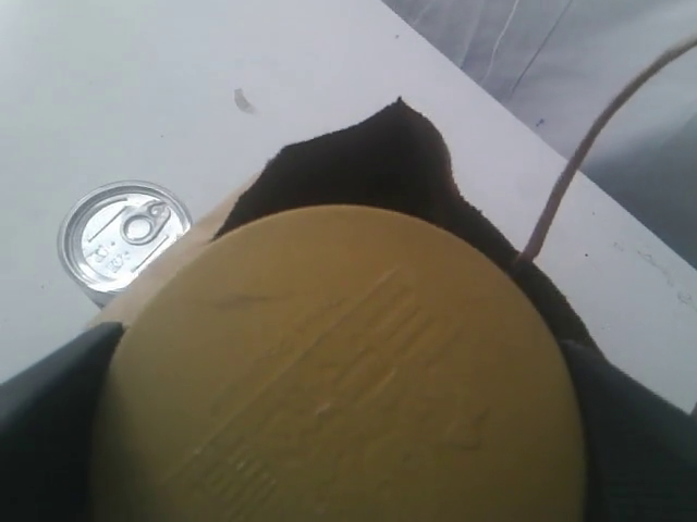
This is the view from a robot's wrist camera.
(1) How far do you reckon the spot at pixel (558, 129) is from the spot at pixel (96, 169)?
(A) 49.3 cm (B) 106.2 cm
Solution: (A) 49.3 cm
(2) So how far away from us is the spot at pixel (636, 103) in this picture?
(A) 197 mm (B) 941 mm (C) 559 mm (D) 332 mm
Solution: (C) 559 mm
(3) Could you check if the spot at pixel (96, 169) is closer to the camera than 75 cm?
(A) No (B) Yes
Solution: (B) Yes
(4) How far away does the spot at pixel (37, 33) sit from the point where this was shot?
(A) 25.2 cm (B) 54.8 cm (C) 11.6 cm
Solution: (B) 54.8 cm
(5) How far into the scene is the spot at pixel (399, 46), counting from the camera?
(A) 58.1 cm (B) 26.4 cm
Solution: (A) 58.1 cm
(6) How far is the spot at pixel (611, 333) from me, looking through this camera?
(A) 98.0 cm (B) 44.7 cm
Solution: (B) 44.7 cm
